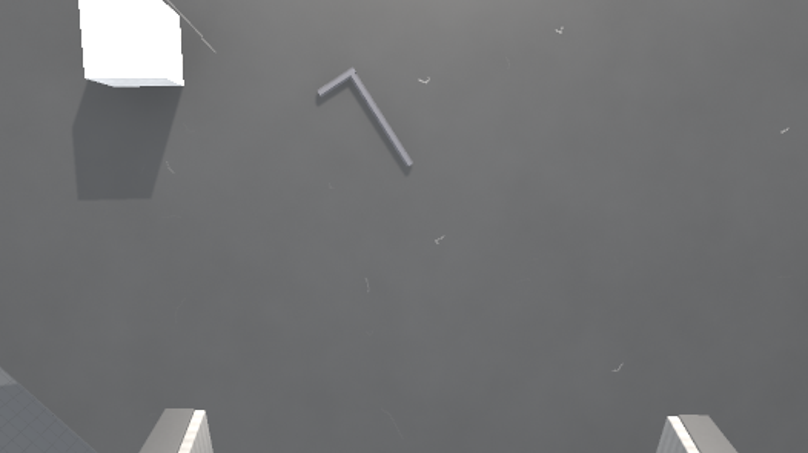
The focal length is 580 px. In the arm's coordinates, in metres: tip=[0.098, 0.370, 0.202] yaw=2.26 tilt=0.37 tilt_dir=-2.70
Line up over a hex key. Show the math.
Hex key: pixel (372, 108)
Going straight down, the gripper lands at: (372, 265)
Offset right in the picture ≈ -0.001 m
Offset up in the picture ≈ 0.080 m
Picture right, in the arm's axes = (cos(yaw), sin(yaw)) = (cos(2.26), sin(2.26)) = (-0.636, 0.772)
Picture up, in the arm's axes = (-sin(yaw), cos(yaw)) = (-0.772, -0.636)
Move = offset right · picture right + offset up · picture up = -0.001 · (-0.636, 0.772) + 0.080 · (-0.772, -0.636) = (-0.061, -0.052) m
Goal = tip + move = (0.098, 0.370) + (-0.061, -0.052) = (0.037, 0.318) m
Length of the move = √((-0.061)² + (-0.052)²) = 0.080 m
Lined up before moving (within 0.02 m)? 0.080 ≥ 0.02, so no
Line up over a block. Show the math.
Block: pixel (131, 42)
Going straight down, the gripper lands at: (372, 265)
Offset right in the picture ≈ -0.107 m
Offset up in the picture ≈ 0.105 m
Picture right, in the arm's axes = (cos(yaw), sin(yaw)) = (cos(2.26), sin(2.26)) = (-0.636, 0.772)
Picture up, in the arm's axes = (-sin(yaw), cos(yaw)) = (-0.772, -0.636)
Move = offset right · picture right + offset up · picture up = -0.107 · (-0.636, 0.772) + 0.105 · (-0.772, -0.636) = (-0.013, -0.149) m
Goal = tip + move = (0.098, 0.370) + (-0.013, -0.149) = (0.085, 0.221) m
Length of the move = √((-0.013)² + (-0.149)²) = 0.150 m
Lined up before moving (within 0.02 m)? 0.150 ≥ 0.02, so no
